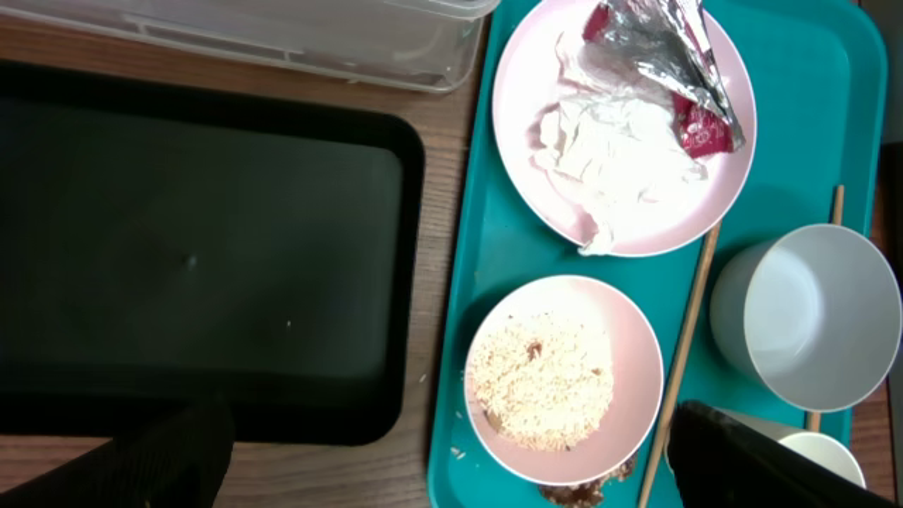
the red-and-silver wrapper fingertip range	28.0 cm.
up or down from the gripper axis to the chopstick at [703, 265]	Down.
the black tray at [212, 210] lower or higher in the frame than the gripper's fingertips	Higher.
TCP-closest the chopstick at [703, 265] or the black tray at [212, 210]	The black tray.
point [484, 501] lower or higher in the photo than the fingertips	Lower.
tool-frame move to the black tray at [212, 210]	Left: 14.5 cm / down: 2.5 cm / forward: 18.9 cm.
